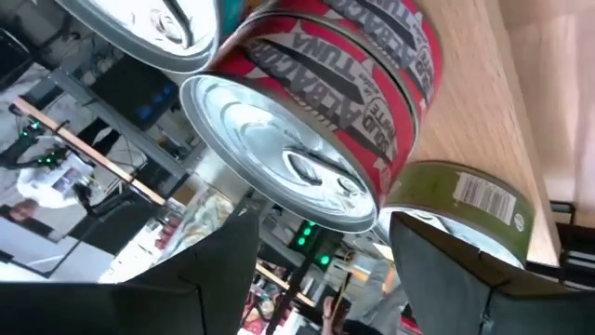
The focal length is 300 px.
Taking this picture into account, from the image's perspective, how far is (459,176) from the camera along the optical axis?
0.496 feet

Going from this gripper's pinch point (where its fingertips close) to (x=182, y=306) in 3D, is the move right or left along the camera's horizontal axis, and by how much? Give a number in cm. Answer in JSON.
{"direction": "left", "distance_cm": 2.9}

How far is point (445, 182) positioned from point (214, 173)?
4.09 meters

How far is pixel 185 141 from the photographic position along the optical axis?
3.02 metres

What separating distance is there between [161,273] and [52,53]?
3.64 metres

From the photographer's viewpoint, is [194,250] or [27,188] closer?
[194,250]

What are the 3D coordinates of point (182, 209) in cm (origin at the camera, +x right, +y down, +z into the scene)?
(-180.8, 60.9, 462.2)

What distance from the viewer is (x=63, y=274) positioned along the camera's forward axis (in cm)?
343.2

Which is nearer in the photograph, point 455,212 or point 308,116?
point 308,116

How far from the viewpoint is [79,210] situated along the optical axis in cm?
314.6

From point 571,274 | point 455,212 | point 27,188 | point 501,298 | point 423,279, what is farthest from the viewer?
point 27,188

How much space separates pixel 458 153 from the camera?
14.9 centimetres

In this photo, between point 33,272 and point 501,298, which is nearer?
point 501,298

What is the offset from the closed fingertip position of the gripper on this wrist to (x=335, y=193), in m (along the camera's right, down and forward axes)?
(0.003, -0.011, 0.001)

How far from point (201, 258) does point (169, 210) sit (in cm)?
494.1

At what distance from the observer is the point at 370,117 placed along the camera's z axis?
0.09 meters

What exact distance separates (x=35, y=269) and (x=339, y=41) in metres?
4.07

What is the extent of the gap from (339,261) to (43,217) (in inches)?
124.79

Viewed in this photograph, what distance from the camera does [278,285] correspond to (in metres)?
3.22

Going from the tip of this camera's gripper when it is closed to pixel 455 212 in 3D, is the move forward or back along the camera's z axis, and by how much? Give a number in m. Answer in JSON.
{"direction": "forward", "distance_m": 0.035}

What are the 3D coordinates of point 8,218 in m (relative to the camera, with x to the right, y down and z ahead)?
(-2.839, 0.467, 2.907)

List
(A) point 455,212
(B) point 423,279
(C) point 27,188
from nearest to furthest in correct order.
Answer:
(B) point 423,279, (A) point 455,212, (C) point 27,188

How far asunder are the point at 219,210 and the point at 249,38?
4986 mm

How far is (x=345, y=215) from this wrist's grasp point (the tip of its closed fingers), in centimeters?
1.3

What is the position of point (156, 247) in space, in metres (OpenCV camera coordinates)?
(-2.090, 1.117, 4.360)

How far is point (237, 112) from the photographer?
101mm

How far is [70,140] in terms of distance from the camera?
7.556 ft
